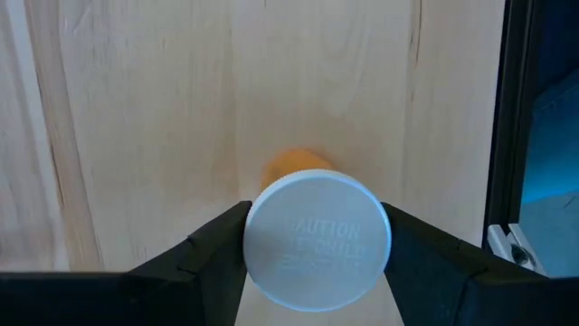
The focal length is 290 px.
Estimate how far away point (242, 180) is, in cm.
15.9
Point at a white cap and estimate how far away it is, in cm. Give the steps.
Location: (318, 234)
Edges: (243, 240), (391, 240)
Size in the image = 391 - 243 = 148 px
True size ≈ 4.3 cm
Distance from the camera = focal length * true size / size in the image = 290 * 4.3 / 148 = 8.4 cm
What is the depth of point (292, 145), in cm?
15.9
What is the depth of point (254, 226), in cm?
8.4
